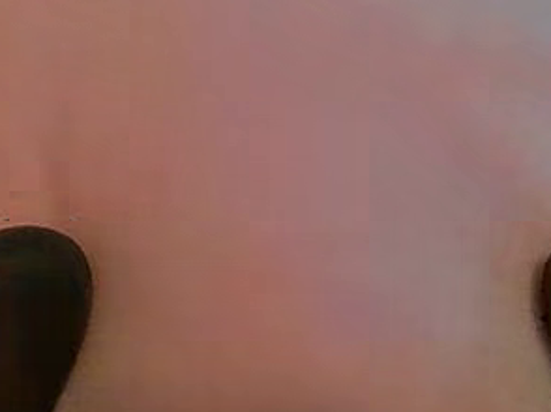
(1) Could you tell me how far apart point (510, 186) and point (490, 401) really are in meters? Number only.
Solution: 0.035
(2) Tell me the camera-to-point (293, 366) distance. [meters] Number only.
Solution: 0.096
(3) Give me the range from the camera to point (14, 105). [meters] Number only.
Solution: 0.114
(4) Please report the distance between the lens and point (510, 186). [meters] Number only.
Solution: 0.115
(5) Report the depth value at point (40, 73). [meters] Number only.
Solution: 0.116
